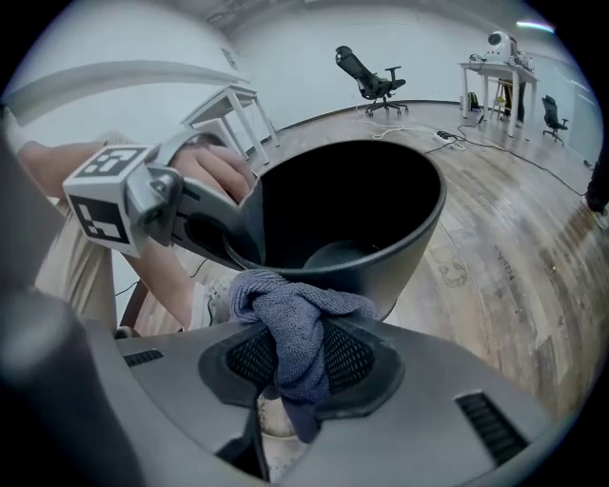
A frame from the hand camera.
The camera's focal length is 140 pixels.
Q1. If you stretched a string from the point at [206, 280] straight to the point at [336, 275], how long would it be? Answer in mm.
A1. around 556 mm

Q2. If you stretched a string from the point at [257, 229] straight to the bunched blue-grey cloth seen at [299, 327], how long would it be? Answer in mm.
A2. around 99 mm

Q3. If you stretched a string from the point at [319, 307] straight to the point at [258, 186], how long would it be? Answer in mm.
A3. around 137 mm

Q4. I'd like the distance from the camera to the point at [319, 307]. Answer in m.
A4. around 0.086 m

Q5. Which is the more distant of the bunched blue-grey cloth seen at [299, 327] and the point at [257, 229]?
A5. the point at [257, 229]

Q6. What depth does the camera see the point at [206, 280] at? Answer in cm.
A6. around 47.5 cm

